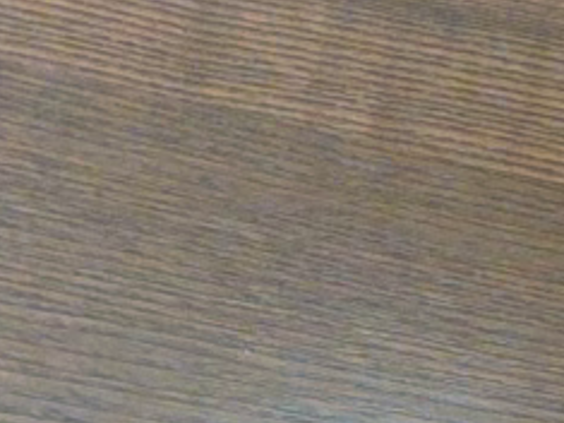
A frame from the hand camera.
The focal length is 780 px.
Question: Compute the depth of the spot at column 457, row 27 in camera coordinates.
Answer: 10.1 inches.

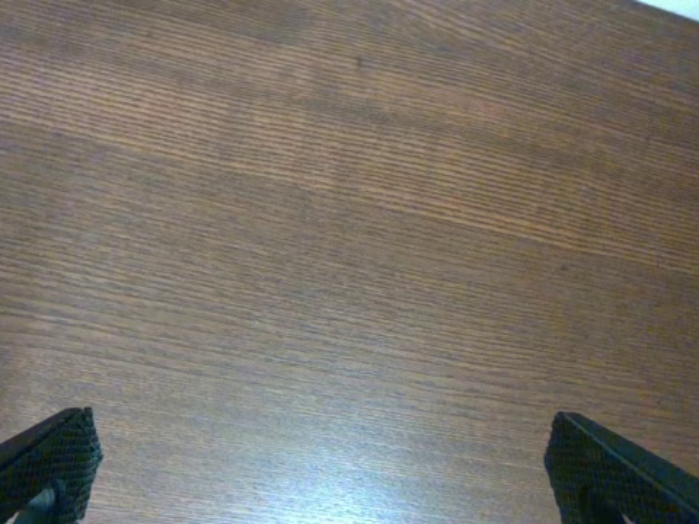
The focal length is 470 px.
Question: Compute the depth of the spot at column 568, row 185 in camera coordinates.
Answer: 11.2 inches.

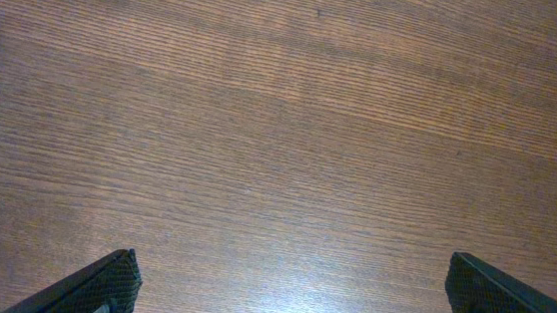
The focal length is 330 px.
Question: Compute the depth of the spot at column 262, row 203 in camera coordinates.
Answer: 9.8 inches.

